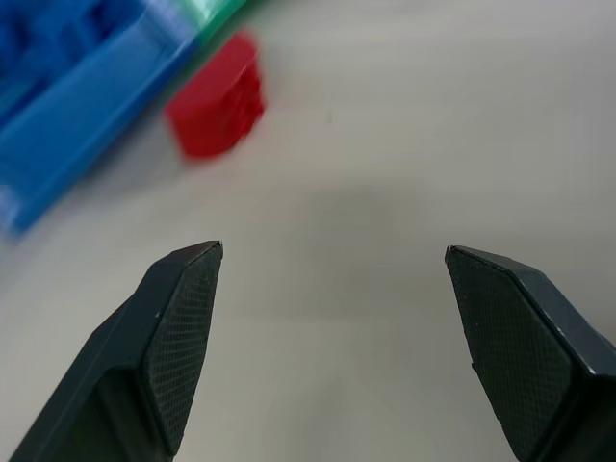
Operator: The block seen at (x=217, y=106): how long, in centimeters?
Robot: 5.7
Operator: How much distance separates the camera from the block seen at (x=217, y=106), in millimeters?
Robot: 174
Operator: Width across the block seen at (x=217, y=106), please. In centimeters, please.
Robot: 3.6
